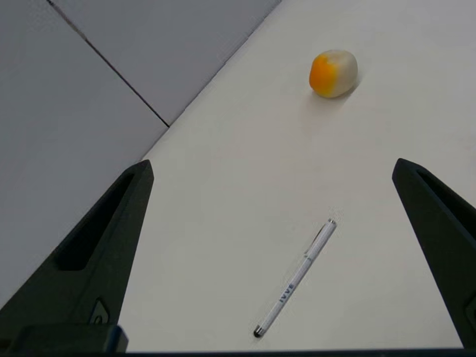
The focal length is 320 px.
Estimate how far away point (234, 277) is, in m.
0.359
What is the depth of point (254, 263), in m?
0.358
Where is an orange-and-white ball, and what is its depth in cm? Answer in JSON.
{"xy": [335, 68], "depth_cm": 39.4}
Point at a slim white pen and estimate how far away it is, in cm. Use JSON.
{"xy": [328, 227], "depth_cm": 33.9}
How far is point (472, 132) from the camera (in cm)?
33.2
